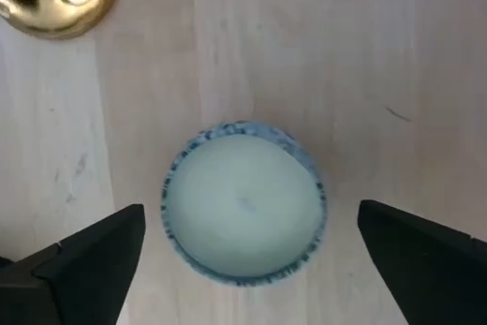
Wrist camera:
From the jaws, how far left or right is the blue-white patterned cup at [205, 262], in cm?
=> Left 1.6cm.
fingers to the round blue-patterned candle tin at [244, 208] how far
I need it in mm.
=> 2mm.
